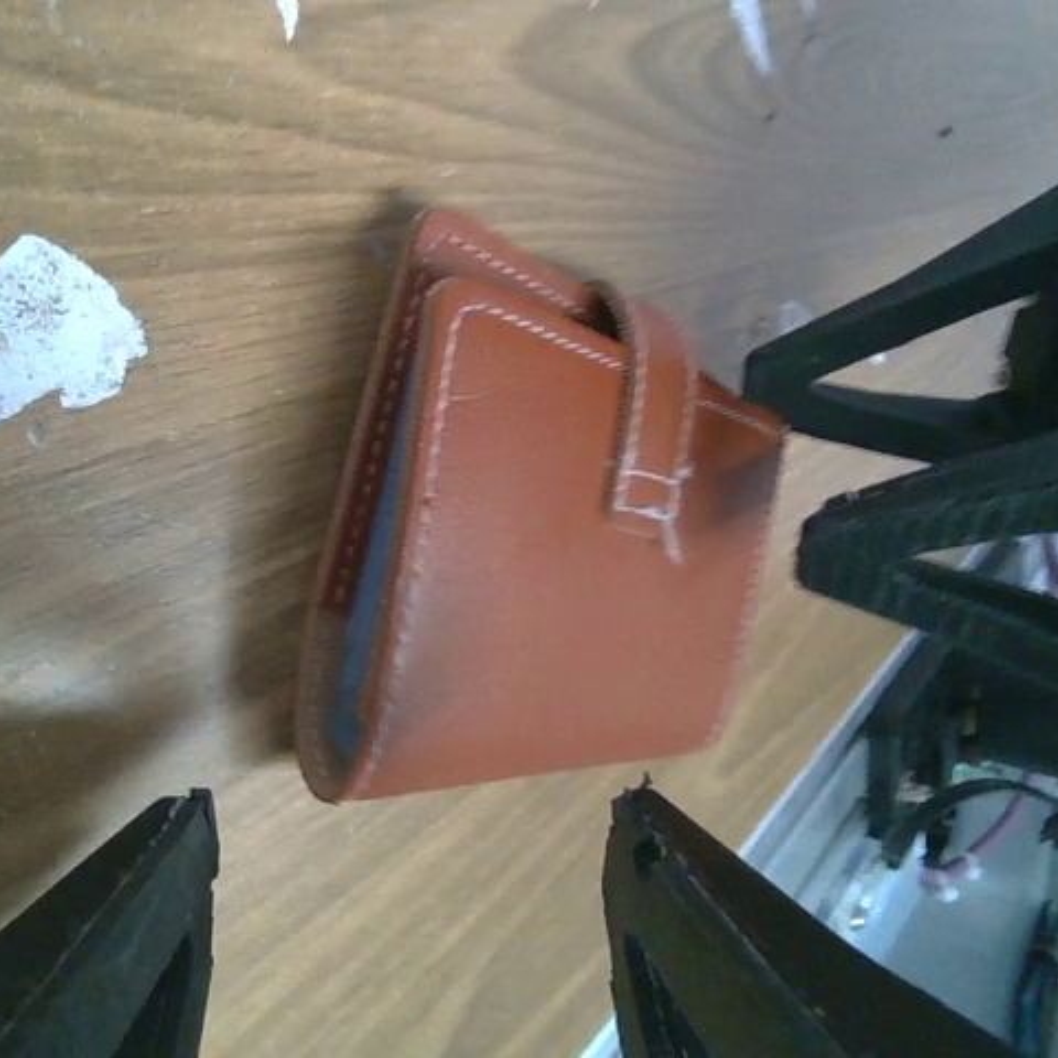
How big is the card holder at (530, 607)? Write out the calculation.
Actual size ≈ 7.9 cm
Edges: (487, 779), (612, 292)
Size in the image = √((612 - 487)² + (779 - 292)²) = 503 px
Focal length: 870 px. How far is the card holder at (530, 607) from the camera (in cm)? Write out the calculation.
Distance from the camera = focal length · actual size / size in the image = 870 · 7.9 / 503 = 13.7 cm
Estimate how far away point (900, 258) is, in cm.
28.4
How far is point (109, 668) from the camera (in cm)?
10.1
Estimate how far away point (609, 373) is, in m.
0.131
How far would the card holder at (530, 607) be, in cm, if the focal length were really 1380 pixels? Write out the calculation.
Distance from the camera = focal length · actual size / size in the image = 1380 · 7.9 / 503 = 21.7 cm
